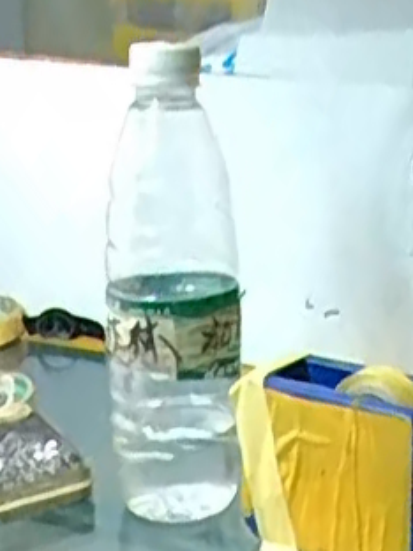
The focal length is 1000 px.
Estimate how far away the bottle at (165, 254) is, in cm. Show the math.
Edges: (174, 42), (174, 524)
Actual size ≈ 23.5 cm
Apparent size = 524 - 42 = 482 px
Depth = focal length * actual size / apparent size = 1000 * 23.5 / 482 = 48.8 cm
